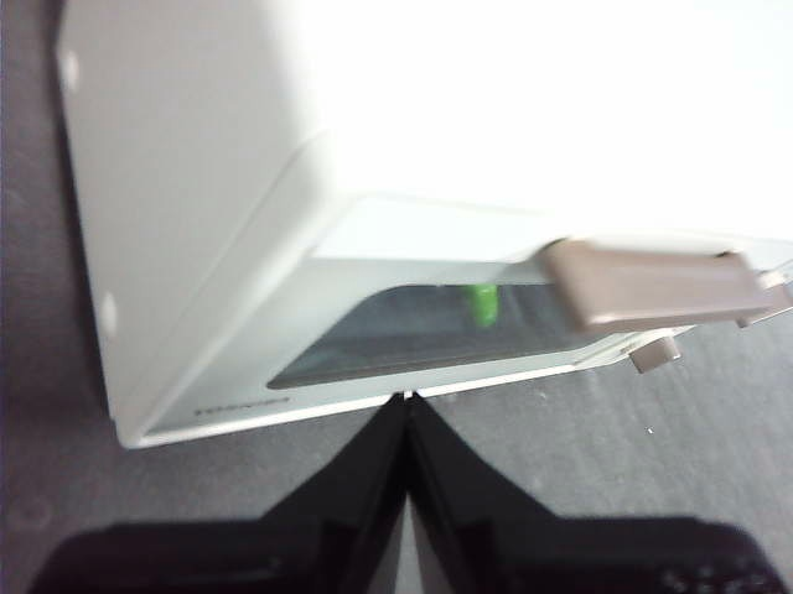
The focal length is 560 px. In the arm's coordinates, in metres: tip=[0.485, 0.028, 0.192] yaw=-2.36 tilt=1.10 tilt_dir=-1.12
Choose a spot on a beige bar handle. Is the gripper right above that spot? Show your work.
Beige bar handle: pixel (612, 290)
Where the gripper would land: (195, 576)
Gap right in the image ≈ 0.055 m
Gap up in the image ≈ 0.048 m
Image right, in the arm's axes = (cos(yaw), sin(yaw)) = (cos(-2.36), sin(-2.36)) = (-0.710, -0.704)
Image up, in the arm's axes = (-sin(yaw), cos(yaw)) = (0.704, -0.710)
Move = gap right × image right + gap up × image up = 0.055 × (-0.710, -0.704) + 0.048 × (0.704, -0.710) = (-0.005, -0.073) m
Goal = tip + move = (0.485, 0.028) + (-0.005, -0.073) = (0.480, -0.045) m
Distance to move = √((-0.005)² + (-0.073)²) = 0.073 m
Lined up (within 0.02 m)? 0.073 ≥ 0.02, so no
